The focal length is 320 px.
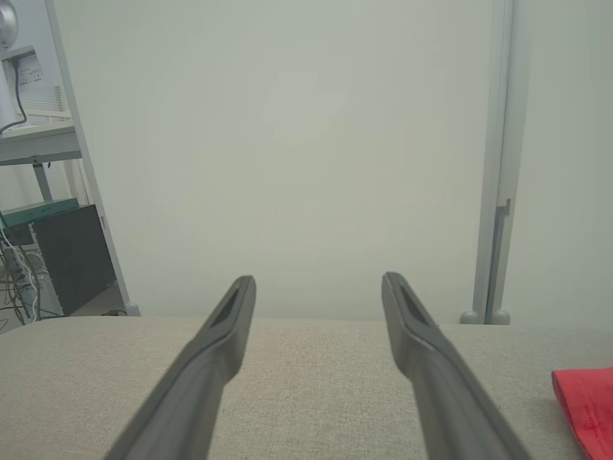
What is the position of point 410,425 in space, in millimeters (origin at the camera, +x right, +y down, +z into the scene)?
(95, 180, 272)

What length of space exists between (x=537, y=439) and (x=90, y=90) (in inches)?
43.12

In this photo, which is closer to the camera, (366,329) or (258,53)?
(366,329)

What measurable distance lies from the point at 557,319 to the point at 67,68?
1.35 m

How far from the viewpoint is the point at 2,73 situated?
3.101ft

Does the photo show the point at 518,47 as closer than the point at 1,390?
No

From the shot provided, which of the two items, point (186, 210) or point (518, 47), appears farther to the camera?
point (186, 210)

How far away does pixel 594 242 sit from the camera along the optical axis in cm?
63.4

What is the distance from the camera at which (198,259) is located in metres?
0.88

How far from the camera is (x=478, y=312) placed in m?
0.72

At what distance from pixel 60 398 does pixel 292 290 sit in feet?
1.72

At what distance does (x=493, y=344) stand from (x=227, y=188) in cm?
66.3

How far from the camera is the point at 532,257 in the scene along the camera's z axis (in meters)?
0.67

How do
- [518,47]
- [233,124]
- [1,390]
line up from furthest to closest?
1. [233,124]
2. [518,47]
3. [1,390]

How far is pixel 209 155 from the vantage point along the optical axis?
0.81 meters

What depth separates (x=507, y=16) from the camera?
62.5 centimetres

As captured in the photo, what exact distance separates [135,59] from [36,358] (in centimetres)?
68.2

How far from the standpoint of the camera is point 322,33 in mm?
692

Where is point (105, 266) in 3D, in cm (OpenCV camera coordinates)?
(-117.4, 21.7, 185.1)

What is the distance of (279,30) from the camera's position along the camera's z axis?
2.324 feet

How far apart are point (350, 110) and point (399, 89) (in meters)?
0.11

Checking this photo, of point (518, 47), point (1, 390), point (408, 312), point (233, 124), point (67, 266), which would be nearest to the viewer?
point (408, 312)

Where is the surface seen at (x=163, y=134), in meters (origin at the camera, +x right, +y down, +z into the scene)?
(-0.359, -0.239, 0.822)
